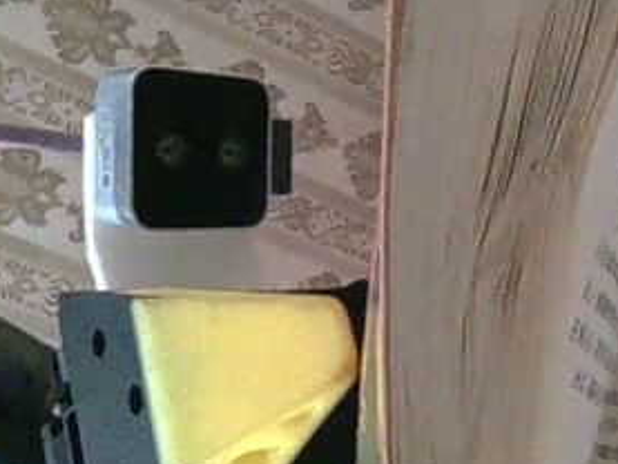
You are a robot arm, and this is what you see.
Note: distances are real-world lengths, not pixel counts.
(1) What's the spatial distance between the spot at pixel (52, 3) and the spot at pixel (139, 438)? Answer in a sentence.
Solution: I get 639 mm.
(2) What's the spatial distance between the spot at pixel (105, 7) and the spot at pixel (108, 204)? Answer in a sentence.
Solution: I get 545 mm.
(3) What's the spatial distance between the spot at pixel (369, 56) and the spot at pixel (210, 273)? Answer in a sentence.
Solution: I get 581 mm.
